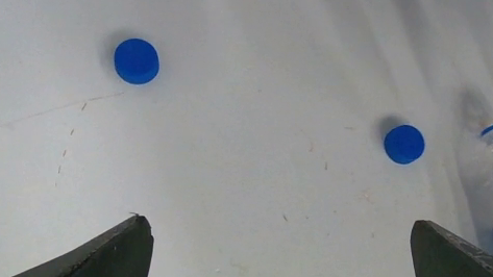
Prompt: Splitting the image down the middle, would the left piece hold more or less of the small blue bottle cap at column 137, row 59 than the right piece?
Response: more

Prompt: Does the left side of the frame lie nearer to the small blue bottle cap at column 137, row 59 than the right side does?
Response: yes

